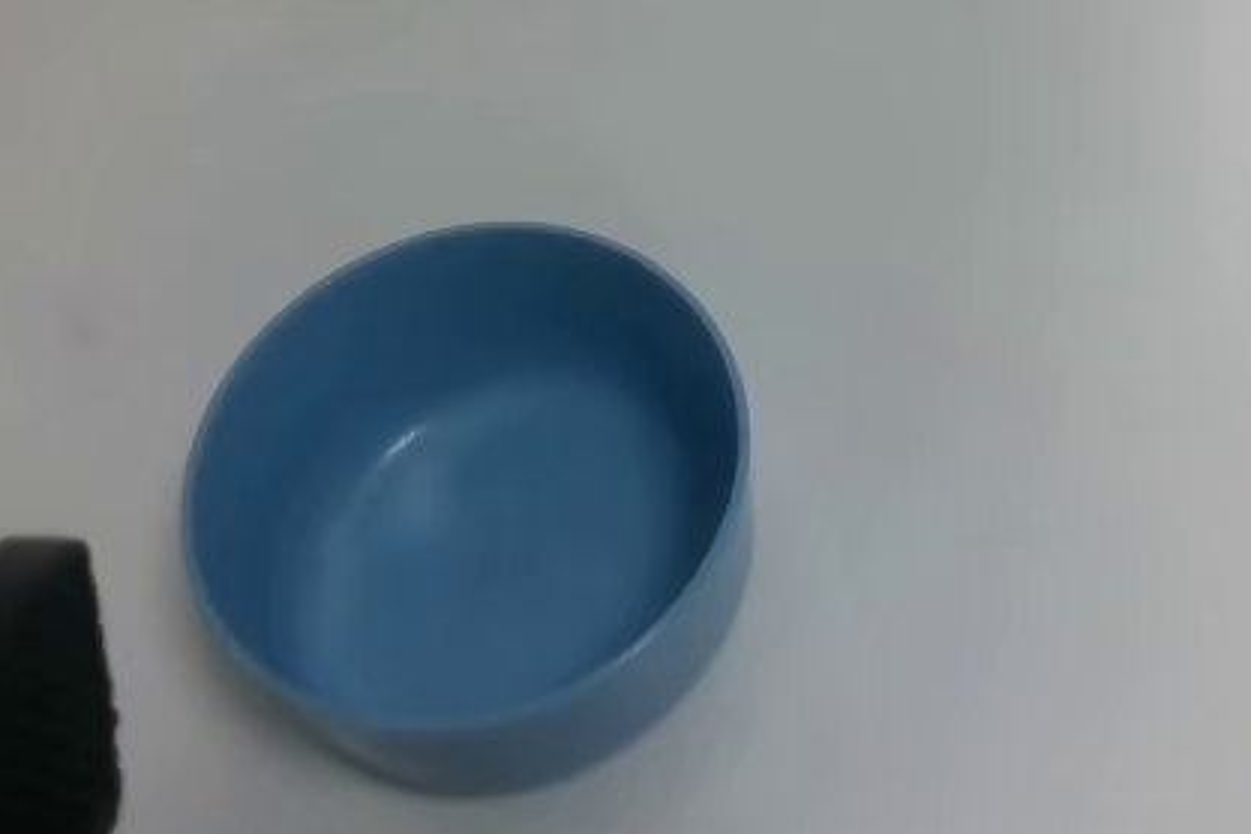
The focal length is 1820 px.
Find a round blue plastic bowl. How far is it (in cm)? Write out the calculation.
Pixel: (469, 502)
Opposite edges: (290, 307), (679, 695)
Apparent span = sqrt((679 - 290)^2 + (695 - 307)^2) = 549 px
Real span ≈ 11.5 cm
Distance from the camera = focal length * real span / apparent span = 1820 * 11.5 / 549 = 38.1 cm
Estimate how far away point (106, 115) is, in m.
0.50
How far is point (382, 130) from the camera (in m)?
0.48
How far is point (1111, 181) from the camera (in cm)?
45.4
